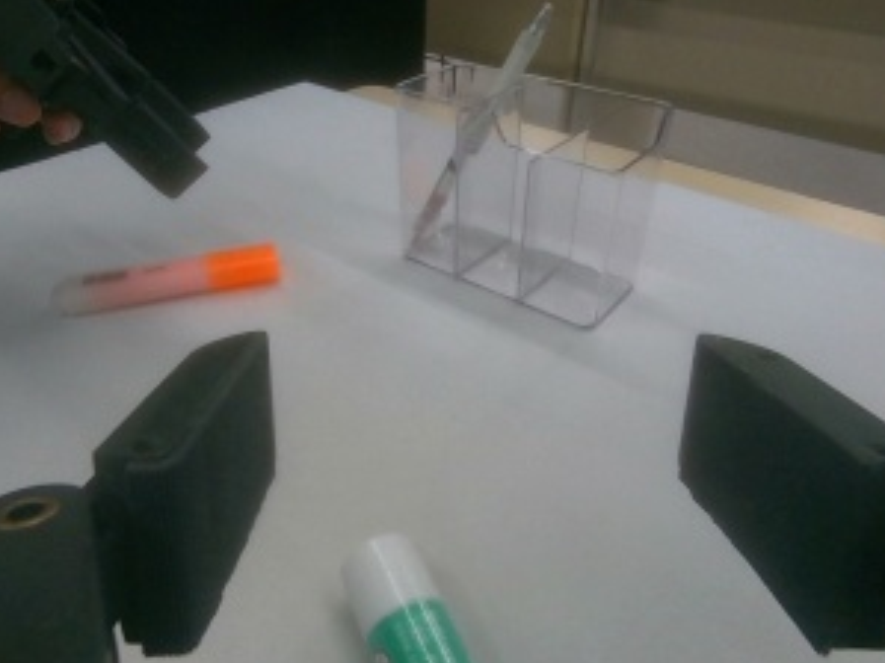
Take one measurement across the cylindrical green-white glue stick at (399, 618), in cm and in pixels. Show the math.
Real size ≈ 2.5 cm
Edge pixels: (361, 633), (441, 603)
Size in pixels = √((441 − 361)² + (633 − 603)²) = 85 px
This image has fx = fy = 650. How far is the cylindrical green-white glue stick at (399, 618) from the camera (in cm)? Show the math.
Depth = focal length × real size / size in pixels = 650 × 2.5 / 85 = 19.1 cm
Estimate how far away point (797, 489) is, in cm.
7.8
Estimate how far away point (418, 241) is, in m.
0.375
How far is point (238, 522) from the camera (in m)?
0.081
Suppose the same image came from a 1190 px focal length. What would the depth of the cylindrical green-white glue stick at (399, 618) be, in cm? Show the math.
Depth = focal length × real size / size in pixels = 1190 × 2.5 / 85 = 35.0 cm
